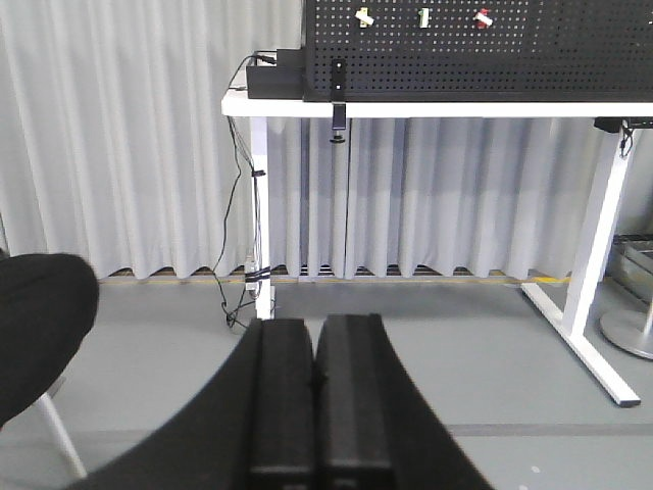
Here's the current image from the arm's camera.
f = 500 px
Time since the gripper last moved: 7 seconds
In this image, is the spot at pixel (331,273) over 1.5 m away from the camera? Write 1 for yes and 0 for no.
1
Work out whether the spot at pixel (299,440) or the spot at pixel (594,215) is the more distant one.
the spot at pixel (594,215)
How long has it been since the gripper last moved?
It has been 7 seconds since the gripper last moved.
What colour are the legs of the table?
The table's legs are white.
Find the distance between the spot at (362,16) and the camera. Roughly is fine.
1.0 m
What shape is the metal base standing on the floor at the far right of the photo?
Round, like a disc
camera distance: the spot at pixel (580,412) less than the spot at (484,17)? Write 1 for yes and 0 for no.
0
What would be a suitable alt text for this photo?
A white table with a dark perforated board on top stands in front of a pale, pleated curtain.
